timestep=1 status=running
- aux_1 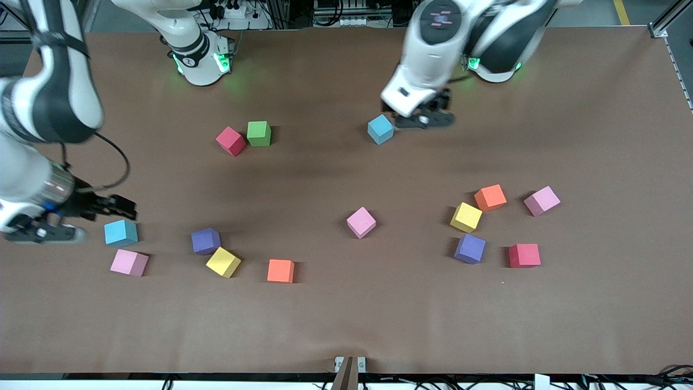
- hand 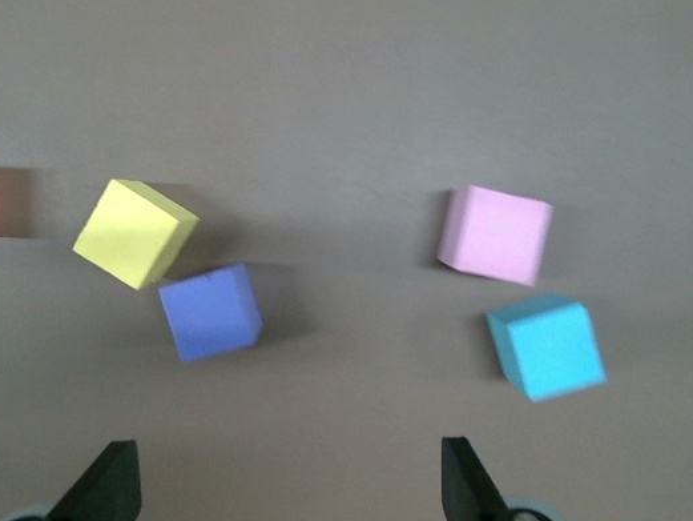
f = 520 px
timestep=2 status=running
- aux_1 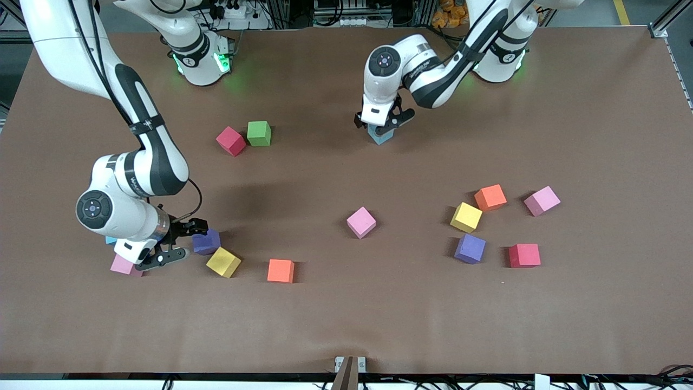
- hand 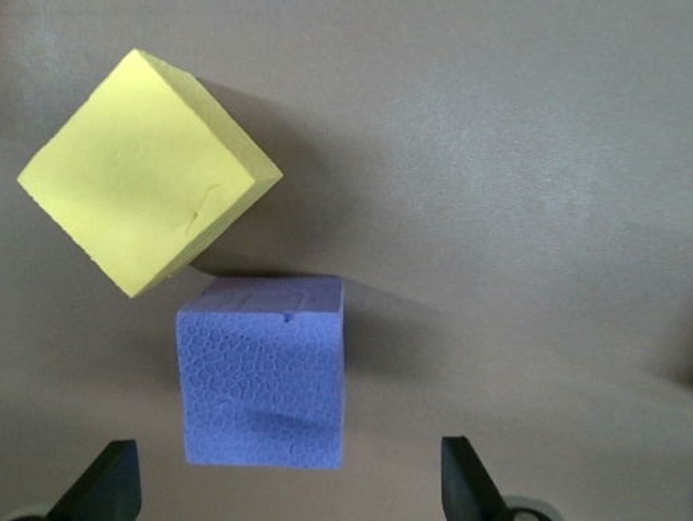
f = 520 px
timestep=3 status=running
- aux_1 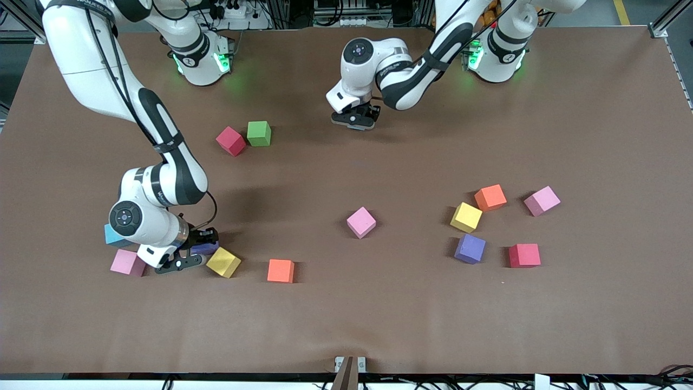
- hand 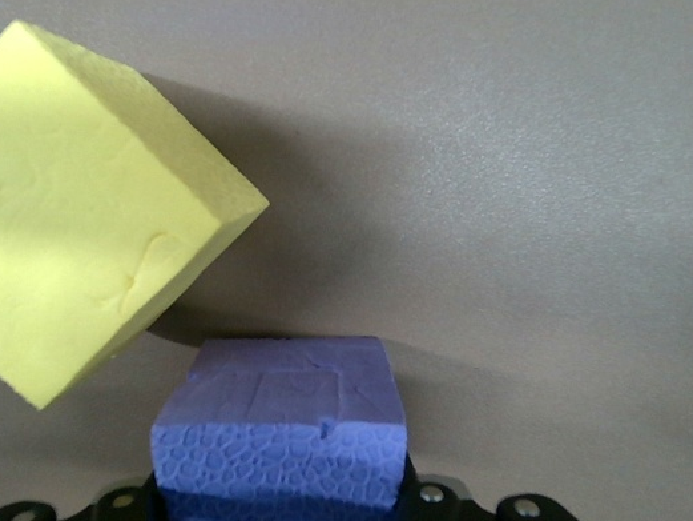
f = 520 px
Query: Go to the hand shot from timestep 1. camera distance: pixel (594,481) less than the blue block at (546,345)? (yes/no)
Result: No
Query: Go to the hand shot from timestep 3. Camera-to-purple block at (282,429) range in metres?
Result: That's 0.114 m.
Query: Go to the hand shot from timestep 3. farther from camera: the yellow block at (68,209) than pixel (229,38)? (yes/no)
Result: No
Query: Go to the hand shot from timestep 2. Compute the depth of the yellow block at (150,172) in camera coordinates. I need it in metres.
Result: 0.170 m, roughly.
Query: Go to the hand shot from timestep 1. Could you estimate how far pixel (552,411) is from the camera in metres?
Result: Looks like 0.462 m.
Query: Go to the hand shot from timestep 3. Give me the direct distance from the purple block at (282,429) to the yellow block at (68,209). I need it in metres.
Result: approx 0.066 m
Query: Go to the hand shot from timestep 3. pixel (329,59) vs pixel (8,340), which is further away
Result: Pixel (329,59) is the farther one.
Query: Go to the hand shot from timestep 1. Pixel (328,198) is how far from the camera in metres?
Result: About 0.437 m.
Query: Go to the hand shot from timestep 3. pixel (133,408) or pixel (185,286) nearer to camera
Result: Pixel (185,286) is closest.
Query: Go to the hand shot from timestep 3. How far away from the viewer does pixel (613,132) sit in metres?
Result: Approximately 0.160 m.
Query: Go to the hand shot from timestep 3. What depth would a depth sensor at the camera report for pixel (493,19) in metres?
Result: 0.155 m.
